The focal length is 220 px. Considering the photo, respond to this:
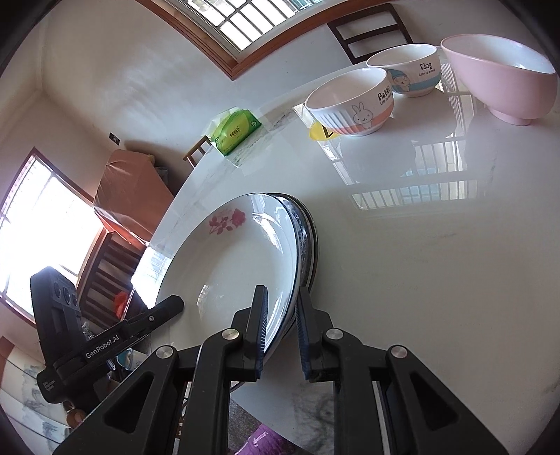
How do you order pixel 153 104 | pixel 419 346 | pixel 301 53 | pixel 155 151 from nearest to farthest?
1. pixel 419 346
2. pixel 301 53
3. pixel 153 104
4. pixel 155 151

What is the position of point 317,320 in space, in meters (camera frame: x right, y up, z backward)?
(0.016, -0.035, -0.085)

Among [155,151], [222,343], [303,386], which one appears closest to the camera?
[222,343]

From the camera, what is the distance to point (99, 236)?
6.709ft

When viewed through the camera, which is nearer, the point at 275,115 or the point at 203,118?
the point at 275,115

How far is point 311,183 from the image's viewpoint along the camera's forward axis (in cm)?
24.5

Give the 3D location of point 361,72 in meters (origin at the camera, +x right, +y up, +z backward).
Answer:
(0.111, 0.224, -0.211)

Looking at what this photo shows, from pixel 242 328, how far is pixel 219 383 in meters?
0.035

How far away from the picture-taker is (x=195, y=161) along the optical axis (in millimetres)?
1609

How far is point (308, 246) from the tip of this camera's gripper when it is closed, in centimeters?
4.0

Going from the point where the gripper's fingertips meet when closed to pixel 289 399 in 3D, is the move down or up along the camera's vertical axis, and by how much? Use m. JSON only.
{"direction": "down", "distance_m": 0.084}

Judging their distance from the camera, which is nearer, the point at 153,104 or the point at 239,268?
the point at 239,268

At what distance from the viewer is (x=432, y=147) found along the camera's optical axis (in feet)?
0.519

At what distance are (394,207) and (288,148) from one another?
0.747 ft

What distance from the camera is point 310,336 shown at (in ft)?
0.244

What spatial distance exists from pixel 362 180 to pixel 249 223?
117 millimetres

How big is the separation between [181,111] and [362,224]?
1.779 meters

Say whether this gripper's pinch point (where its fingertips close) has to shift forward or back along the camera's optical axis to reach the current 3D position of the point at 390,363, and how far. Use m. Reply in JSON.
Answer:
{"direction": "back", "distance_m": 0.071}

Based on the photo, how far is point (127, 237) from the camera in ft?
6.766

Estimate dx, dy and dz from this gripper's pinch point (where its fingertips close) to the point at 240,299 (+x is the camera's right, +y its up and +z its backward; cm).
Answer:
(-3.1, -1.2, -3.4)

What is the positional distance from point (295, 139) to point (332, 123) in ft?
0.437

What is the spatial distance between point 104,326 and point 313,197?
303.5 centimetres

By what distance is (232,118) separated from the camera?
1.603ft

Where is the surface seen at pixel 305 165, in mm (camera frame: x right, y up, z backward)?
(34, 96, -274)

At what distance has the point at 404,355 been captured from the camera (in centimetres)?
6.0

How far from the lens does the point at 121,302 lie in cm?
200.1

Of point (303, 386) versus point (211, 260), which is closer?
point (303, 386)
